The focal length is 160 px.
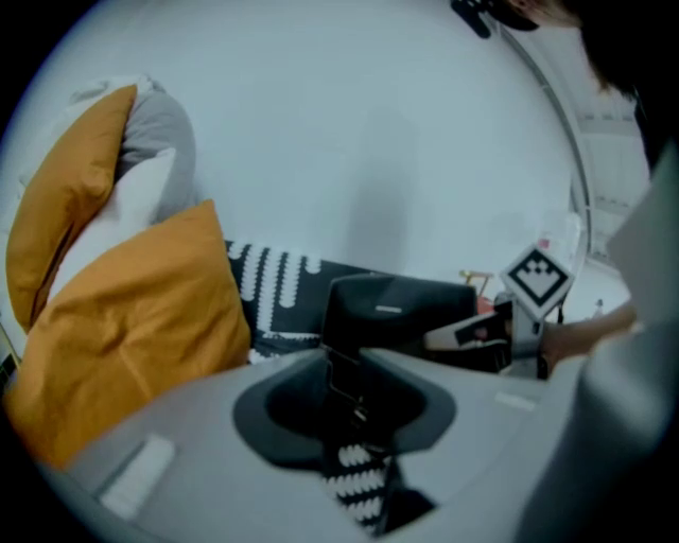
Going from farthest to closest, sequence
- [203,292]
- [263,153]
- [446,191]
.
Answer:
[446,191], [263,153], [203,292]

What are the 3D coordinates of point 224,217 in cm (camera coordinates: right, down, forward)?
(-38.9, -18.2, 45.1)

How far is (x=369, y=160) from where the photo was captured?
454mm

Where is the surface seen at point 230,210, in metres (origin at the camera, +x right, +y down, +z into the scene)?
(-0.362, -0.203, 0.447)

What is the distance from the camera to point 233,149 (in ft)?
1.217

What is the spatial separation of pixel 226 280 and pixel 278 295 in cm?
25.0

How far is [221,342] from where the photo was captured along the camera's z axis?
0.209 meters

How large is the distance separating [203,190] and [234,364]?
0.537 meters

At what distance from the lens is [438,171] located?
1.607 feet

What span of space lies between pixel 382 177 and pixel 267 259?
0.463m

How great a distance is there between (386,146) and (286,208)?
0.391 metres

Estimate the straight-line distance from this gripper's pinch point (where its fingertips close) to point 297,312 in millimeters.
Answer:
427

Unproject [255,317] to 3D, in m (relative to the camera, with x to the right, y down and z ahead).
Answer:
(-0.283, 0.152, 0.483)

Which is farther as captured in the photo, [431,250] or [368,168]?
[431,250]

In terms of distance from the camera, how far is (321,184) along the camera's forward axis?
1.526 ft

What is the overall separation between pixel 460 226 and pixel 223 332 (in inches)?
34.04

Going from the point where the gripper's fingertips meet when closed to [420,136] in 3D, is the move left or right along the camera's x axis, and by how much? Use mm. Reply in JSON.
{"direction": "right", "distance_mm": 278}

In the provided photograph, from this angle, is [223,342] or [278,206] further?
[278,206]

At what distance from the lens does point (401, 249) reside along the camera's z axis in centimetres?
59.2

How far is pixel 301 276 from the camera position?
50.3 cm

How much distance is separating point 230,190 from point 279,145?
209 millimetres

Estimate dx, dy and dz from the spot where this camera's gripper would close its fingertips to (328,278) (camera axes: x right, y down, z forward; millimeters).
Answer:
(-49, -32, 416)

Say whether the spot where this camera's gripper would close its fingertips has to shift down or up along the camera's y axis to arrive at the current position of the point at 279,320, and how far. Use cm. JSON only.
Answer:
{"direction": "down", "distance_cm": 10.8}

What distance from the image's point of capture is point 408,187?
1.653 ft

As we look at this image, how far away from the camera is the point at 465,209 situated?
0.562 m

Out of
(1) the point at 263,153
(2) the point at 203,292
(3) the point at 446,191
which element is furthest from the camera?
(3) the point at 446,191

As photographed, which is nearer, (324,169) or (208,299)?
(208,299)
